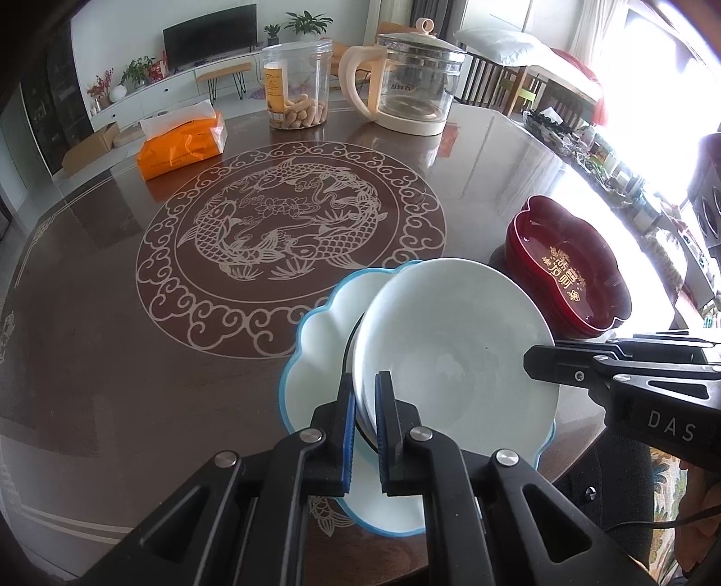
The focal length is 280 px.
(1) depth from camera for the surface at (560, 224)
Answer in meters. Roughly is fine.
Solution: about 0.27 m
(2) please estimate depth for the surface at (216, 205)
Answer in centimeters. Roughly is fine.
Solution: about 27 cm
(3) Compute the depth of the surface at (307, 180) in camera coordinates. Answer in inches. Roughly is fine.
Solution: about 12 in
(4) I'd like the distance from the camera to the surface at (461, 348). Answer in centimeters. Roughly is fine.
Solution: about 15 cm
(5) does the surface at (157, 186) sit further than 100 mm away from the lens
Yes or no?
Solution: yes
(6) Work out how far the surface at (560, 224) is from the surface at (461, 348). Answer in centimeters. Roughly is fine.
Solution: about 25 cm
